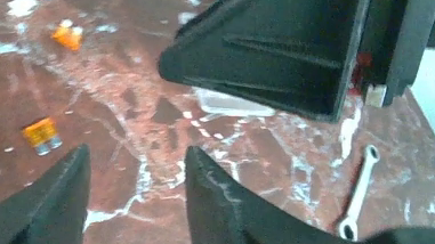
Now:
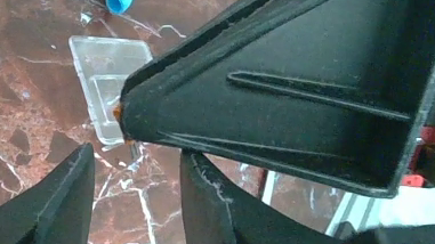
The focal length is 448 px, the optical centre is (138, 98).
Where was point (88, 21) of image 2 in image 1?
[196, 4]
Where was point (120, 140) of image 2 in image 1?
[223, 111]
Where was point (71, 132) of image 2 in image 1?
[174, 99]
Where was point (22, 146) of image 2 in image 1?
[131, 103]
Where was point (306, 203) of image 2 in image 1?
[400, 213]
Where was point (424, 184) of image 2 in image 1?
moved
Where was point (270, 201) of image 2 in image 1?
[360, 202]
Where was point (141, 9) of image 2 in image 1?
hidden
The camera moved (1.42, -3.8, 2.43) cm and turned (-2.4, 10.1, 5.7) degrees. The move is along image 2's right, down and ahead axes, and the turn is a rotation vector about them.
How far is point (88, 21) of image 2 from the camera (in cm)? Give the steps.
Match in image 1: (196, 4)
Lens distortion: small
Corrected for the turn = (196, 4) rotated by (2.4, -10.1, -5.7) degrees = (106, -17)
Parallax in y = -17 - 21 = -38 px
Pixels from centre = -17 - 98 = -115 px
Depth = (focal length × move down - pixels from centre × move ahead) / parallax = (448 × (-3.8) - (-115) × 2.43) / (-38) = (-1702.4 - (-279.45)) / (-38) = -1422.95 / (-38) = 37.4 cm
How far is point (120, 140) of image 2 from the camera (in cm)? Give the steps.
Match in image 1: (223, 111)
Lens distortion: small
Corrected for the turn = (223, 111) rotated by (2.4, -10.1, -5.7) degrees = (143, 88)
Parallax in y = 88 - 140 = -52 px
Pixels from centre = 88 - 98 = -10 px
Depth = (focal length × move down - pixels from centre × move ahead) / parallax = (448 × (-3.8) - (-10) × 2.43) / (-52) = (-1702.4 - (-24.3)) / (-52) = -1678.1 / (-52) = 32.3 cm
